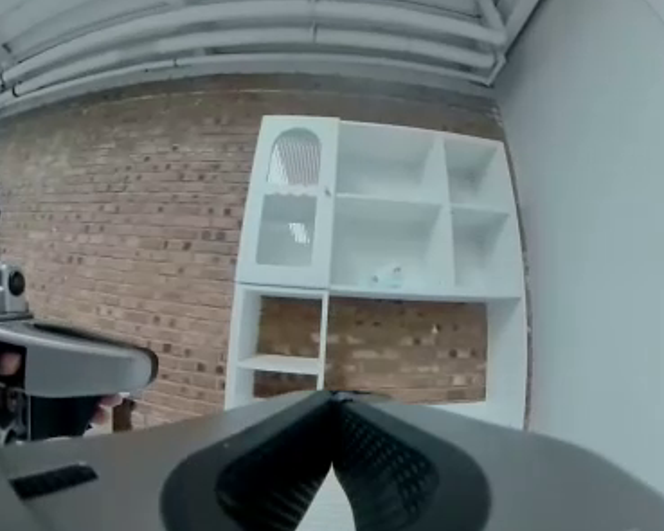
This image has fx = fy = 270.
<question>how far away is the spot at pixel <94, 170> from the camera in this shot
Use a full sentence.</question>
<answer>The distance from the camera to the spot at pixel <94, 170> is 1252mm.</answer>
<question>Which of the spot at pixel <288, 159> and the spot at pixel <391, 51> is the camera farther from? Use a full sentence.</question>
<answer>Of the spot at pixel <288, 159> and the spot at pixel <391, 51>, the more remote from the camera is the spot at pixel <391, 51>.</answer>
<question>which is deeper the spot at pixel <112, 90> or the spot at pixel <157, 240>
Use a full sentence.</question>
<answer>Of the spot at pixel <112, 90> and the spot at pixel <157, 240>, the one with the larger depth is the spot at pixel <112, 90>.</answer>
